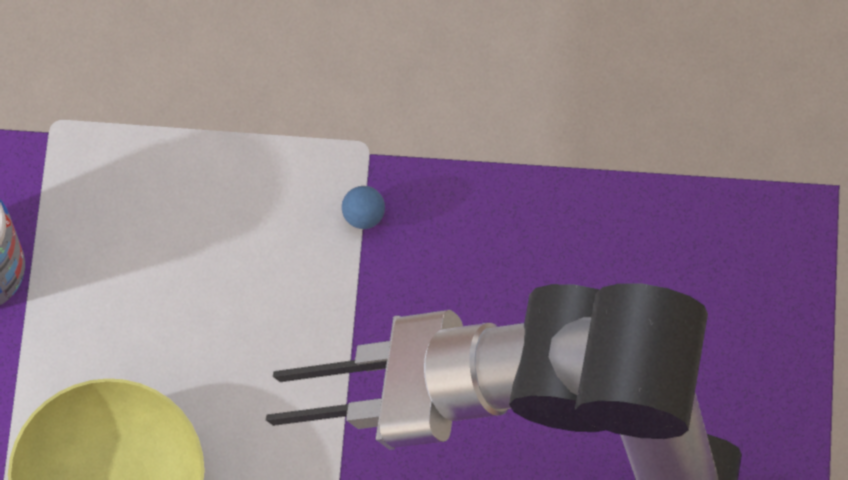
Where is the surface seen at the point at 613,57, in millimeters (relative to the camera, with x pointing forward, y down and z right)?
(3977, -225, 234)

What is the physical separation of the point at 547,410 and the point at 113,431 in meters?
0.526

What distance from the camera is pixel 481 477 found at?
113.40 inches

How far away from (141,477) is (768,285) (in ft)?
1.953

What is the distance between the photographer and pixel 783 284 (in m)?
2.941

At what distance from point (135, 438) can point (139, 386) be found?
2.29 inches

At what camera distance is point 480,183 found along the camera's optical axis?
9.766 ft

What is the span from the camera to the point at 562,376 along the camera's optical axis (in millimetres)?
2479

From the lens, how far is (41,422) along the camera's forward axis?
2.860 metres

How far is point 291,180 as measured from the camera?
297.8cm

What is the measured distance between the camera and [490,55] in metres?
3.979

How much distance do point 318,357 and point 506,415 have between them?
0.179 m

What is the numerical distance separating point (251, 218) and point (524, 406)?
20.65 inches

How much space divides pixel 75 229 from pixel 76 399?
0.589 feet

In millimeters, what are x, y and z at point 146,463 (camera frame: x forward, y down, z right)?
(2882, 200, -248)

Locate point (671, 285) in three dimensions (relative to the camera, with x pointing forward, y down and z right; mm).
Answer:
(2941, 42, 226)

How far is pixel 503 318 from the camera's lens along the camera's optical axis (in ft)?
9.617

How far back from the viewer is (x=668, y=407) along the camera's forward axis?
93.16 inches
